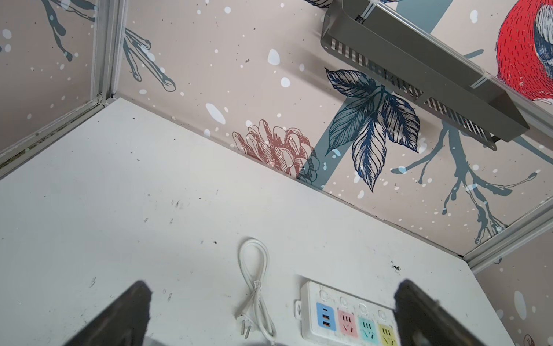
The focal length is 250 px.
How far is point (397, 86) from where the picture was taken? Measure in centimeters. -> ~42.2 cm
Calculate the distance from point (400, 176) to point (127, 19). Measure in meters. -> ~0.791 m
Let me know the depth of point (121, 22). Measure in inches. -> ~20.3 in
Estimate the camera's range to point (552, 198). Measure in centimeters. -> ~70.7 cm
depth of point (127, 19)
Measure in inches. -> ~20.4 in
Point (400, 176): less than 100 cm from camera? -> yep
